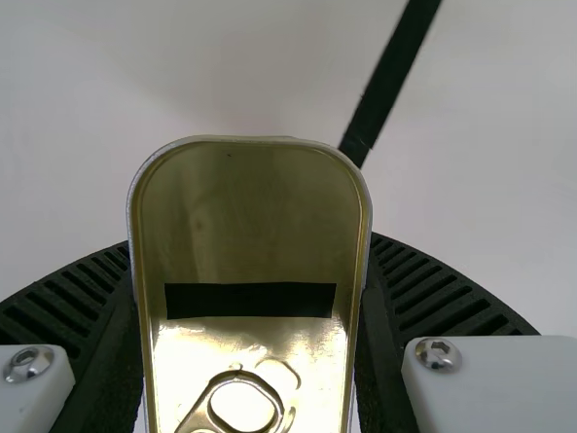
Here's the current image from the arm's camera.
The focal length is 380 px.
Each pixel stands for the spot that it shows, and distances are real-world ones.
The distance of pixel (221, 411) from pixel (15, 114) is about 204 mm.
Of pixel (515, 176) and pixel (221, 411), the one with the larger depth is pixel (515, 176).
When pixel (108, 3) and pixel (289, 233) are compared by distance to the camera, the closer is pixel (289, 233).
